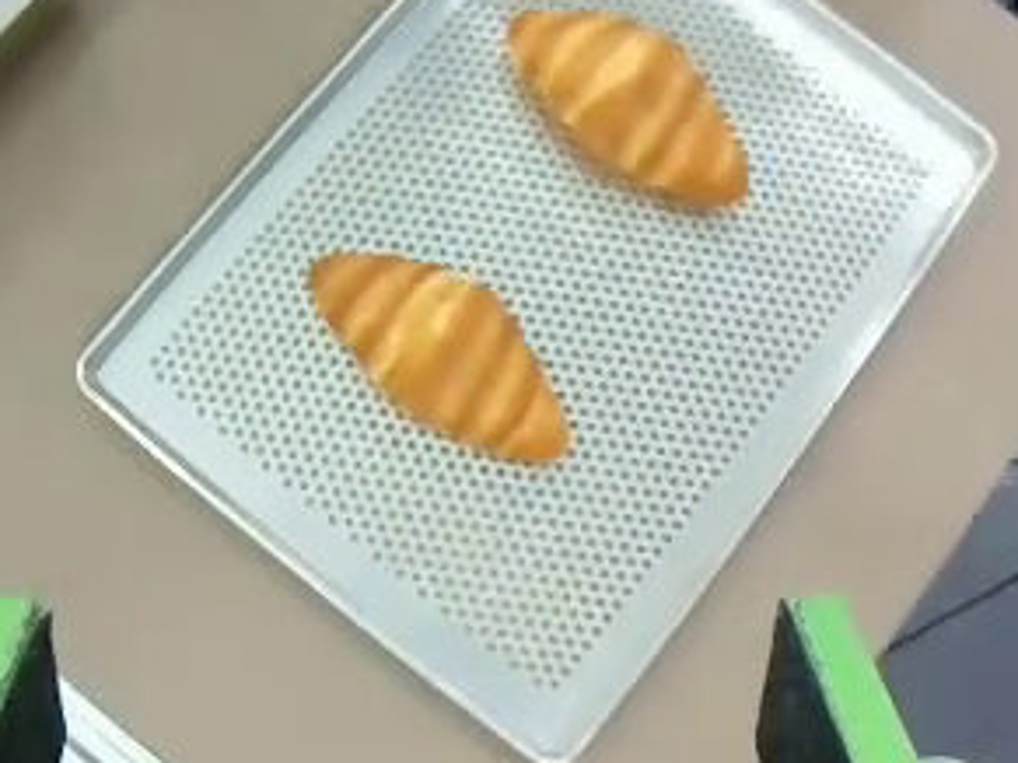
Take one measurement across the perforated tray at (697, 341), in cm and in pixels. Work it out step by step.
Real size ~ 30.8 cm
Edges: (307, 95), (785, 467)
Apparent size = sqrt((785 - 307)**2 + (467 - 95)**2) = 606 px
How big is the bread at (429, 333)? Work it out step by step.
Real size ~ 13.8 cm
Edges: (348, 252), (553, 457)
Apparent size = sqrt((553 - 348)**2 + (457 - 252)**2) = 290 px
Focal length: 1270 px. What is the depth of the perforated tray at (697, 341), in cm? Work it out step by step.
Depth = focal length * real size / apparent size = 1270 * 30.8 / 606 = 64.5 cm
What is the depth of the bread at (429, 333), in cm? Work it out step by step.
Depth = focal length * real size / apparent size = 1270 * 13.8 / 290 = 60.4 cm
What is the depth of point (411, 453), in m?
0.611
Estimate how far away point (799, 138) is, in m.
0.655
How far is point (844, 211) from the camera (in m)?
0.644
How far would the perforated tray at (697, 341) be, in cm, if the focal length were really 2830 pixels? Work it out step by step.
Depth = focal length * real size / apparent size = 2830 * 30.8 / 606 = 143.8 cm
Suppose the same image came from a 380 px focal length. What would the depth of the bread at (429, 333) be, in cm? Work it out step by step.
Depth = focal length * real size / apparent size = 380 * 13.8 / 290 = 18.1 cm
